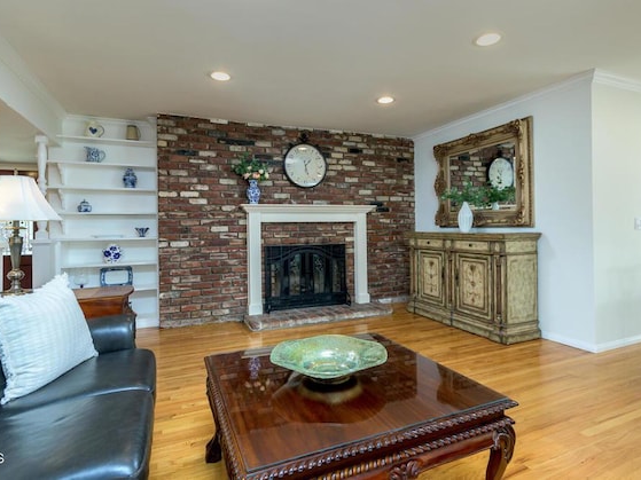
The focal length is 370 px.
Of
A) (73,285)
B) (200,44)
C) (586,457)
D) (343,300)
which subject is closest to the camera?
(586,457)

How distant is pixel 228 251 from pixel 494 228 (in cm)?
308

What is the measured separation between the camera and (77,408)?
53.1 inches

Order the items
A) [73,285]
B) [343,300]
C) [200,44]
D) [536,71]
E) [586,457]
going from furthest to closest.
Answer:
1. [343,300]
2. [73,285]
3. [536,71]
4. [200,44]
5. [586,457]

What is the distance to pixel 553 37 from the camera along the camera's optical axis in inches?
99.7

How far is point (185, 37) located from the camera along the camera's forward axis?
2.48 meters

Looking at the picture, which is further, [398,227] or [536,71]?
[398,227]

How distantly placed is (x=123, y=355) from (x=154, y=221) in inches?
111

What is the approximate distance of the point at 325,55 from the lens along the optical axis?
277 centimetres

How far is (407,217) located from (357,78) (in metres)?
2.69

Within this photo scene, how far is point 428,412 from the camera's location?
4.28 feet

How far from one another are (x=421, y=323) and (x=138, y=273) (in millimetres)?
3341

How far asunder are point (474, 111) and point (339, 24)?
2.48 m

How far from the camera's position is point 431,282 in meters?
4.46

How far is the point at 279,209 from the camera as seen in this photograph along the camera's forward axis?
4514 millimetres

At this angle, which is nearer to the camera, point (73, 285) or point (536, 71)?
point (536, 71)

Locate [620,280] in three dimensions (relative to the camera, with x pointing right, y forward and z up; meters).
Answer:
(2.71, 3.34, -0.36)

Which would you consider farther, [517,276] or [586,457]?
[517,276]

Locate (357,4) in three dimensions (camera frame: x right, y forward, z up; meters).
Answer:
(0.21, 2.13, 1.35)

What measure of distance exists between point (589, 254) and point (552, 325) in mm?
780

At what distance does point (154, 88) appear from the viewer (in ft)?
11.0

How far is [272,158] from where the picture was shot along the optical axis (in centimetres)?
466

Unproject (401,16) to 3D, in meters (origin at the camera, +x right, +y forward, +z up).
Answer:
(0.50, 2.27, 1.36)
